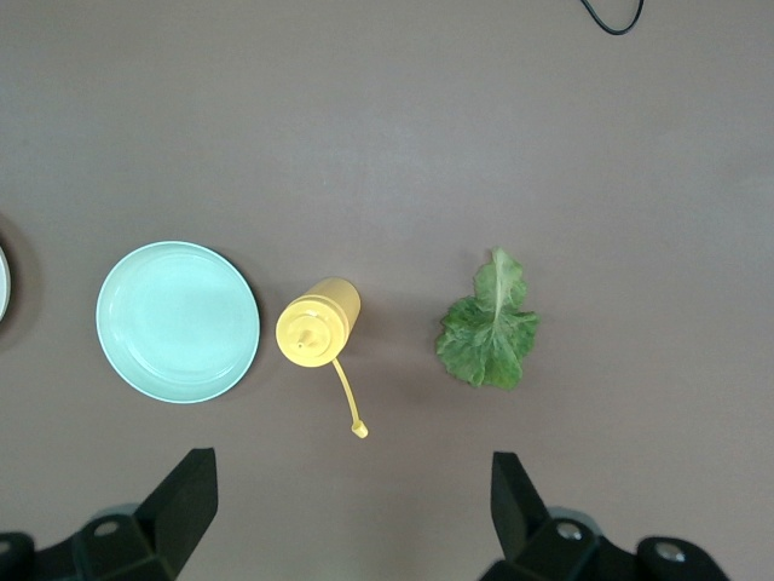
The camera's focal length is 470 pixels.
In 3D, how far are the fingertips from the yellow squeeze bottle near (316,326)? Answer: 0.248 m
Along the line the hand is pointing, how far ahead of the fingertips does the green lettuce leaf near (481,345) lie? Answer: 0.396 m
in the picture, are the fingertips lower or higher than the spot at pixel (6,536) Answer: Higher
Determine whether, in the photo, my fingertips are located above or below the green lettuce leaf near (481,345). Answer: Below
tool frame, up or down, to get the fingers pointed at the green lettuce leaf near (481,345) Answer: Down
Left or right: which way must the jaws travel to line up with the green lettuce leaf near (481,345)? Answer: Right
